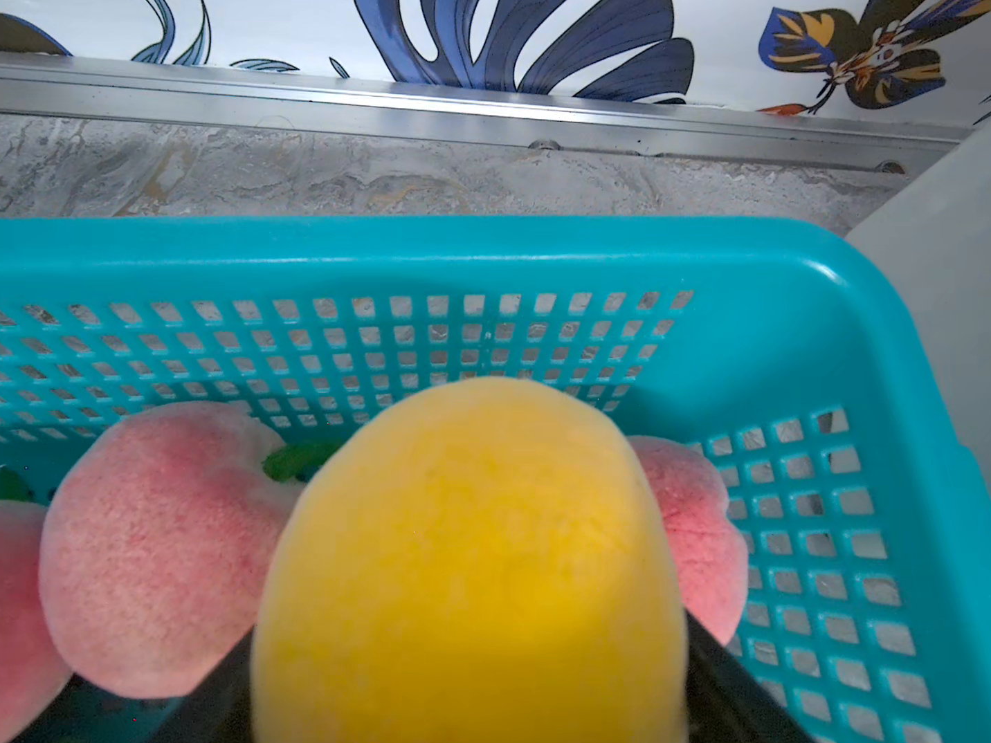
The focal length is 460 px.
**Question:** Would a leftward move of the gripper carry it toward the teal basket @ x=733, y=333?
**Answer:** no

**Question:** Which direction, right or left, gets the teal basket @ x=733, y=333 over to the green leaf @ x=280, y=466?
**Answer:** left

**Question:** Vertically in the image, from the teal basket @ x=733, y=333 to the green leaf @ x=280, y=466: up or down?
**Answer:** down

